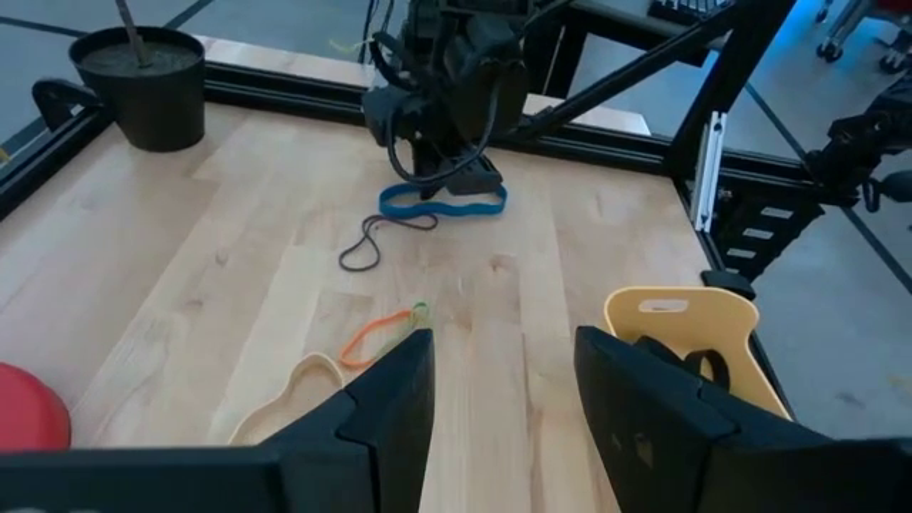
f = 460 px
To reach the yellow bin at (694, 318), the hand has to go right.
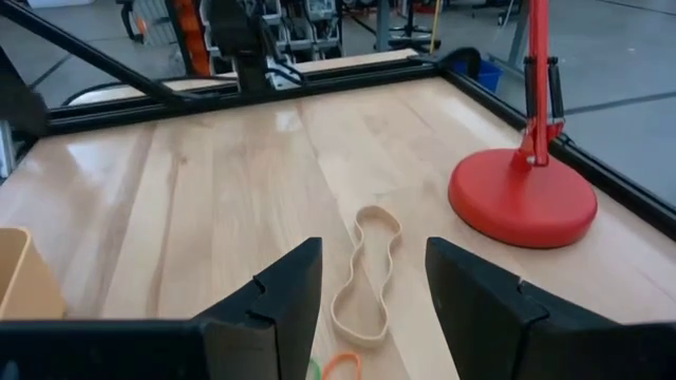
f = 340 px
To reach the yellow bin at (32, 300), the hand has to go left.
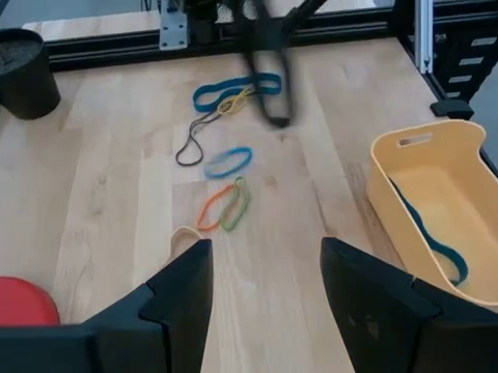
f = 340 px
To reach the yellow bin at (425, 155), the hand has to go right.
